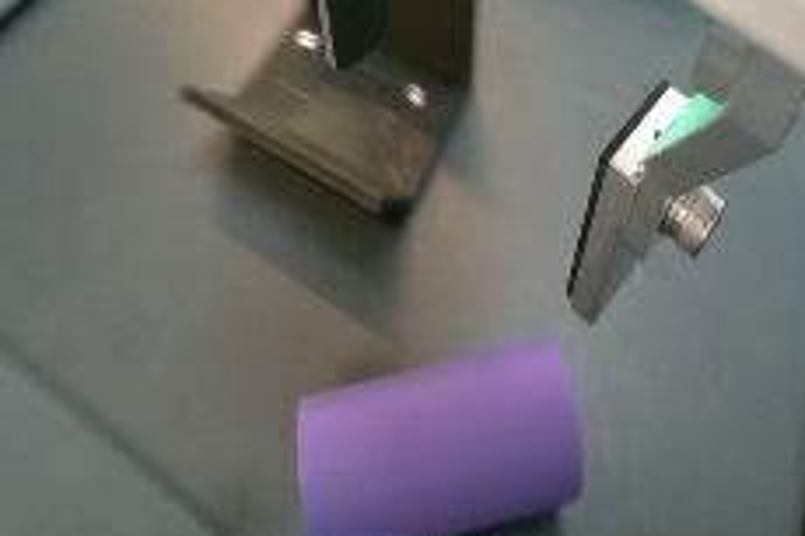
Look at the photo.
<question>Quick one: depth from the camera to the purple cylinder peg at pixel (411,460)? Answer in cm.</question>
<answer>19.0 centimetres.</answer>
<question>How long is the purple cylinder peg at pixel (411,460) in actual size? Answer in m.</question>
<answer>0.098 metres.</answer>
